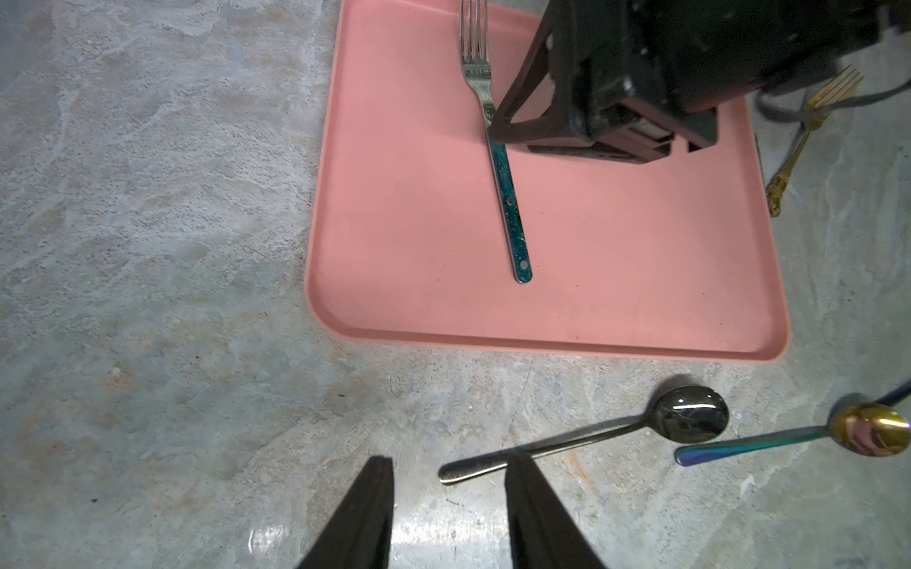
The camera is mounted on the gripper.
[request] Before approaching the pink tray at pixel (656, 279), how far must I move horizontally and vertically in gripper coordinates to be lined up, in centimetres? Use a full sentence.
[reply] It's 16.4 cm right and 2.2 cm down in the gripper's frame.
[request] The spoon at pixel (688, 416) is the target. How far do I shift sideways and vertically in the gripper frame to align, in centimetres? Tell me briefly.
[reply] It's 16.4 cm right and 8.6 cm down.
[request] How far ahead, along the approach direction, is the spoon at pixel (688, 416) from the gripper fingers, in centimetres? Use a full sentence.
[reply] To be level with the spoon at pixel (688, 416), the gripper must still advance 9.7 cm.
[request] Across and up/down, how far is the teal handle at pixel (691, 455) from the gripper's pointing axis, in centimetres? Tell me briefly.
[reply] Shift 17.5 cm right and 12.0 cm down.
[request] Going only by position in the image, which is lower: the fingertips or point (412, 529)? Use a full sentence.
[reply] Point (412, 529) is lower in the image.
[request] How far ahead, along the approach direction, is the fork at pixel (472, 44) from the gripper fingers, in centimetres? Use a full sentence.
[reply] To be level with the fork at pixel (472, 44), the gripper must still advance 25.5 cm.
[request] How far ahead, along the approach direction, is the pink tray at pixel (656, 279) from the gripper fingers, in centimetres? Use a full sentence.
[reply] To be level with the pink tray at pixel (656, 279), the gripper must still advance 16.8 cm.
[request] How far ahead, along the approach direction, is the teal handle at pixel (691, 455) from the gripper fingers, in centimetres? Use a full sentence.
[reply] To be level with the teal handle at pixel (691, 455), the gripper must still advance 9.3 cm.
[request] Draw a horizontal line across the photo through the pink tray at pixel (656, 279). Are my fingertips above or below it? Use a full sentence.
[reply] In the photo, the fingertips are below the pink tray at pixel (656, 279).
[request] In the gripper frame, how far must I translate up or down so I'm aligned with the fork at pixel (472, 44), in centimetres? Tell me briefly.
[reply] It's 13.6 cm up.
